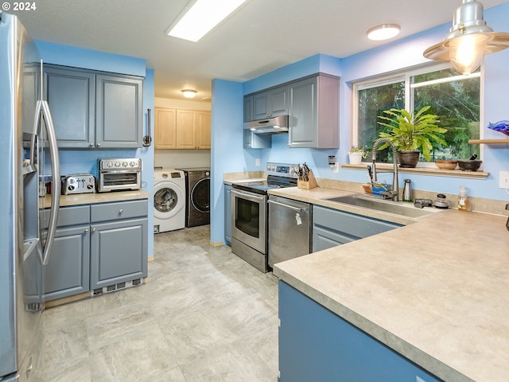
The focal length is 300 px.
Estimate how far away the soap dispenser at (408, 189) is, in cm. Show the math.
Edges: (407, 178), (407, 201)
Physical span ≈ 19.9 cm
Apparent span = 201 - 178 = 23 px
Distance from the camera = focal length · physical span / apparent span = 300 · 19.9 / 23 = 259.6 cm
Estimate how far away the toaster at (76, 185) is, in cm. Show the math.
Edges: (61, 185), (95, 182)
Physical span ≈ 33.5 cm
Apparent span = √((95 - 61)² + (185 - 182)²) = 34 px
Distance from the camera = focal length · physical span / apparent span = 300 · 33.5 / 34 = 295.6 cm
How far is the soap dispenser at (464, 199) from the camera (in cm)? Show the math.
Edges: (463, 185), (463, 210)
Physical span ≈ 18.5 cm
Apparent span = 210 - 185 = 25 px
Distance from the camera = focal length · physical span / apparent span = 300 · 18.5 / 25 = 222.0 cm
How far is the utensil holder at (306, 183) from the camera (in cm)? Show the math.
Edges: (297, 185), (315, 178)
Physical span ≈ 22.5 cm
Apparent span = √((315 - 297)² + (185 - 178)²) = 19 px
Distance from the camera = focal length · physical span / apparent span = 300 · 22.5 / 19 = 355.3 cm
